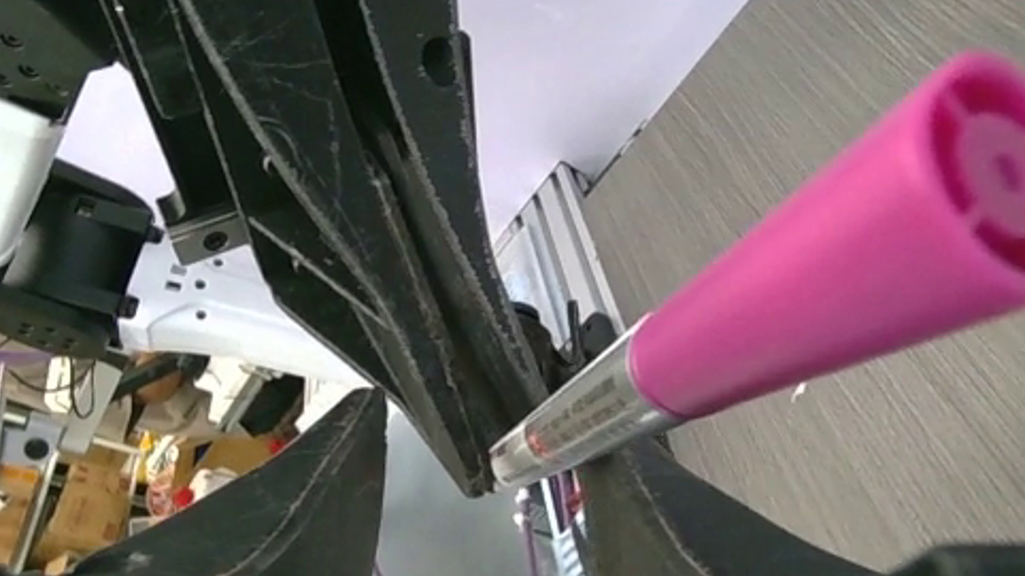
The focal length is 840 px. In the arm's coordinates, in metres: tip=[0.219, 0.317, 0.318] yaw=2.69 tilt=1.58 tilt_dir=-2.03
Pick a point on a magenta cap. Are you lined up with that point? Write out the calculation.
Magenta cap: pixel (968, 207)
Spot straight below the gripper: below the picture
Gap right in the picture ~ 0.094 m
Gap up in the picture ~ -0.052 m (measured parallel to the ground, though from here the point appears above the landing spot)
Picture right, in the arm's axes = (cos(yaw), sin(yaw)) = (cos(2.69), sin(2.69)) = (-0.900, 0.436)
Picture up, in the arm's axes = (-sin(yaw), cos(yaw)) = (-0.436, -0.900)
Move = gap right * picture right + gap up * picture up = 0.094 * (-0.900, 0.436) + (-0.052) * (-0.436, -0.900) = (-0.062, 0.088) m
New position = tip + move = (0.219, 0.317) + (-0.062, 0.088) = (0.157, 0.405) m
Length of the move = sqrt((-0.062)**2 + 0.088**2) = 0.108 m
Lined up (within 0.02 m)? 0.108 >= 0.02, so no
